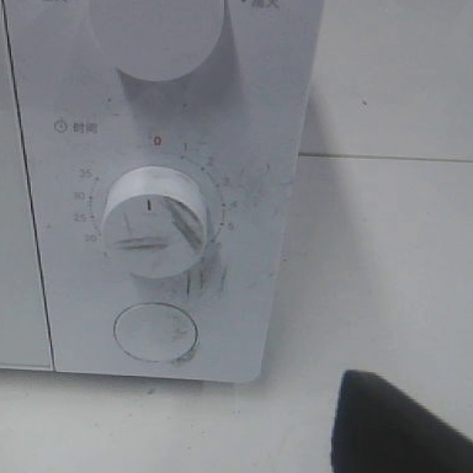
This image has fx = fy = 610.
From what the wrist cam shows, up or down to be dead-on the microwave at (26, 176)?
Go up to aim at the microwave at (26, 176).
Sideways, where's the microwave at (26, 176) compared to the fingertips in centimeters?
4.6 centimeters left to line up with the microwave at (26, 176).
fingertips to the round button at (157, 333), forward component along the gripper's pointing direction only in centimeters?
Roughly 13.2 centimeters ahead of the tips.
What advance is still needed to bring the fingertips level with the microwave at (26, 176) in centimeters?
11.5 centimeters more.
